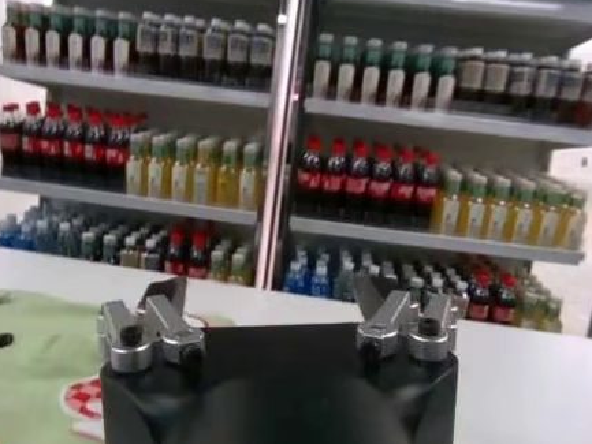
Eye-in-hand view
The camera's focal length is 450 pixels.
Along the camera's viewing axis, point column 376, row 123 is 1.622 meters out.
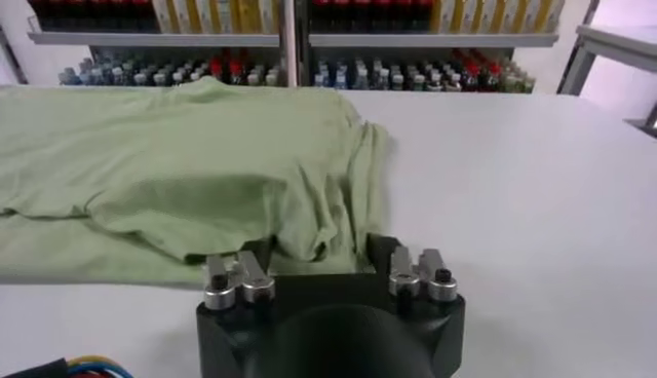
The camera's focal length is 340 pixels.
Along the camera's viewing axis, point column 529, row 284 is 0.212 meters out.
